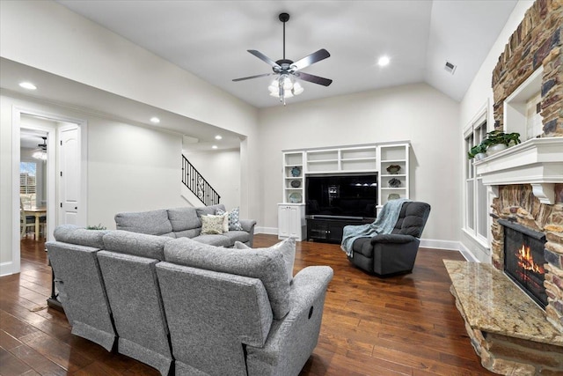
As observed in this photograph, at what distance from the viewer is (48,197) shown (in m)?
5.32

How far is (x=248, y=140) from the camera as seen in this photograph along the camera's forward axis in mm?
6957

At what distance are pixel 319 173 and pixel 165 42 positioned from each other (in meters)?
3.93

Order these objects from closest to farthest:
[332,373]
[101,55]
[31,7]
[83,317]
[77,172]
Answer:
[332,373]
[83,317]
[31,7]
[101,55]
[77,172]

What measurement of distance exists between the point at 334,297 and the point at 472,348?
1.33 m

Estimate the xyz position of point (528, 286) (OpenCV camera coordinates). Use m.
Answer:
(2.06, 0.82, 2.28)

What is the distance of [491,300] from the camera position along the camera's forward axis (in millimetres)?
2143

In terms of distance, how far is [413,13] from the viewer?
3.40m

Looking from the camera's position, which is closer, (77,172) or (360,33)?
(360,33)

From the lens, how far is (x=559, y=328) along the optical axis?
173 centimetres

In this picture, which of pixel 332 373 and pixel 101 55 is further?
pixel 101 55

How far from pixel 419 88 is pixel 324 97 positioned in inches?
80.2

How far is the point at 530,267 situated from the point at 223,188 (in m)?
8.91

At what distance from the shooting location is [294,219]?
6.45 metres

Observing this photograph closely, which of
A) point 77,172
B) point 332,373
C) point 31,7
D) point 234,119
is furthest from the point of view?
point 234,119

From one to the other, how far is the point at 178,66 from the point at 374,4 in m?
3.29

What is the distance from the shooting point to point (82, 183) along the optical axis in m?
4.72

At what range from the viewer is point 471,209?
4.64m

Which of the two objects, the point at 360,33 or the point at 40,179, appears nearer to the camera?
the point at 360,33

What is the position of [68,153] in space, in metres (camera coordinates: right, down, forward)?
(-4.08, -0.66, 5.23)

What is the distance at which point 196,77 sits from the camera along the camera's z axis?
5215 mm

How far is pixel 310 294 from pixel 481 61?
12.9 ft

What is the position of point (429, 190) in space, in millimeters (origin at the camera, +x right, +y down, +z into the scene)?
(3012, 54, 5555)
